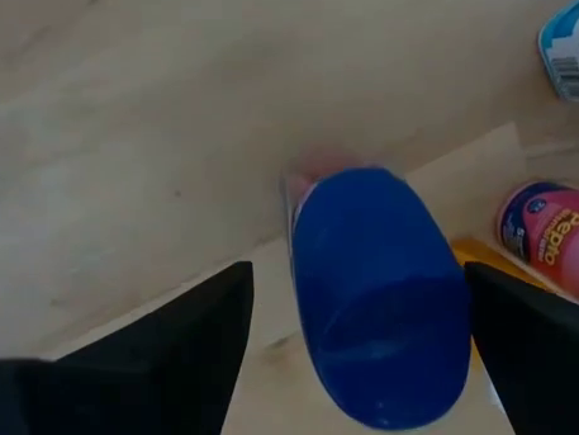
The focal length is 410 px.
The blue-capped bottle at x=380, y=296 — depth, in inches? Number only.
3.4
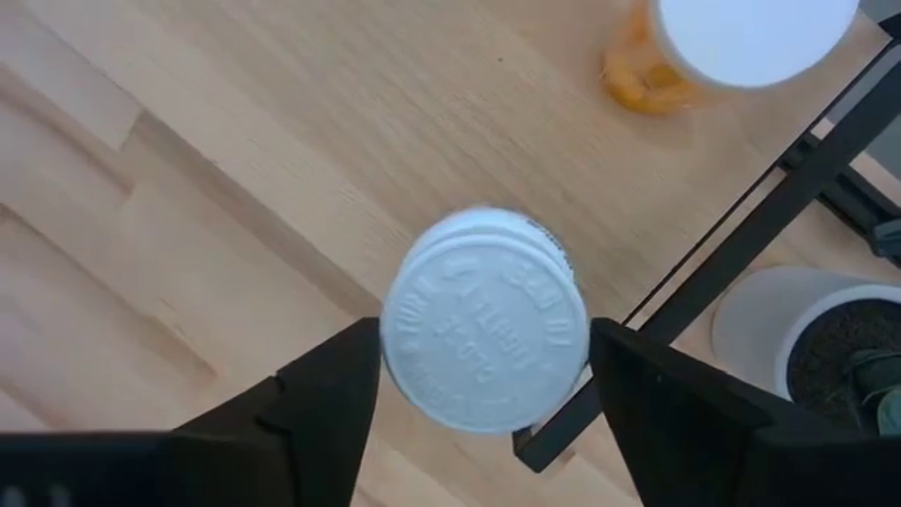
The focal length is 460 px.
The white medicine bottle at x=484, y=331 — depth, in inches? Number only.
3.9
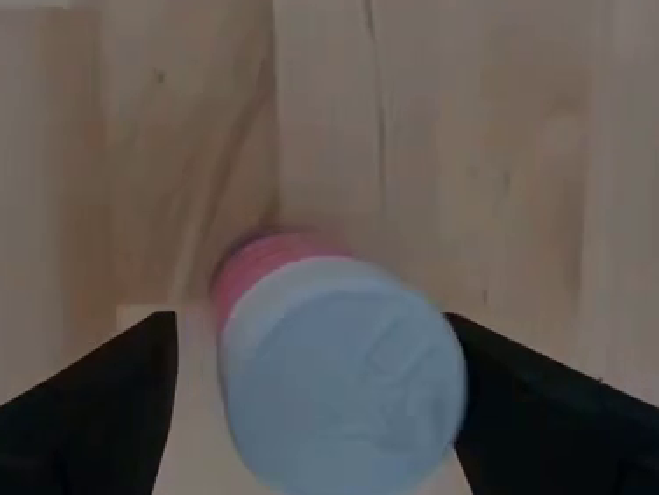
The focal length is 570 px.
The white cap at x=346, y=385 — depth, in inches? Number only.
3.3
